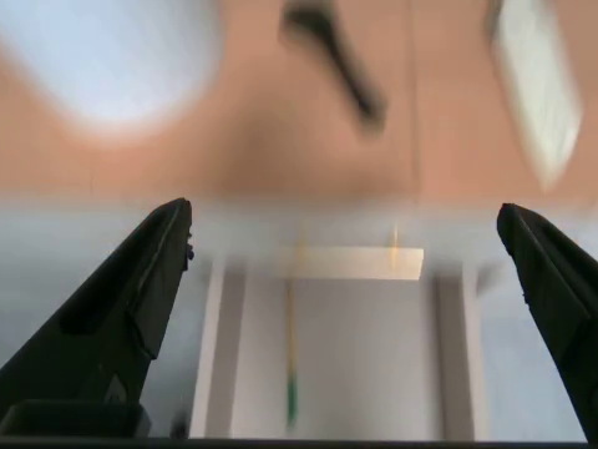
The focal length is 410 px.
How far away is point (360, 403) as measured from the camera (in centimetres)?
58.3

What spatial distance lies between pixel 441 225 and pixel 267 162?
0.135m

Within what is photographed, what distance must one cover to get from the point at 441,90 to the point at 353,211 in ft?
0.444

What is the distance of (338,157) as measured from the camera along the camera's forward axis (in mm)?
308

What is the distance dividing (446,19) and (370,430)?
52.7 cm

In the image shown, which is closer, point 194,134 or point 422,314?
point 194,134

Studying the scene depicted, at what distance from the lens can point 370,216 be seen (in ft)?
0.936

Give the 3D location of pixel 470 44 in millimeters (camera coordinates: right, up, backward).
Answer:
(152, 160, -353)

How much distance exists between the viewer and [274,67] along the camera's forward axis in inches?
13.97

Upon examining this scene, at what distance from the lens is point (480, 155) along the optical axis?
300mm

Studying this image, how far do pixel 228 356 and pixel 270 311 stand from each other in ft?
0.297

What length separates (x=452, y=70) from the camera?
0.339 meters

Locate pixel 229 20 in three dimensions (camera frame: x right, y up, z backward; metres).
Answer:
(-0.065, 0.193, -0.388)

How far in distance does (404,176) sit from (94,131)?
0.247 meters

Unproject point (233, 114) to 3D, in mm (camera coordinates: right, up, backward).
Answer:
(-53, 90, -333)

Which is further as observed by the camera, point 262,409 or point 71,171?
point 262,409

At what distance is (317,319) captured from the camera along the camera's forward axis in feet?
2.046

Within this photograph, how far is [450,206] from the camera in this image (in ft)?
0.928

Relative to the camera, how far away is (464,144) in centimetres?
30.6

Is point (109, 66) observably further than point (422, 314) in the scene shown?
No

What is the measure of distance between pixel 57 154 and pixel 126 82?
0.261 ft
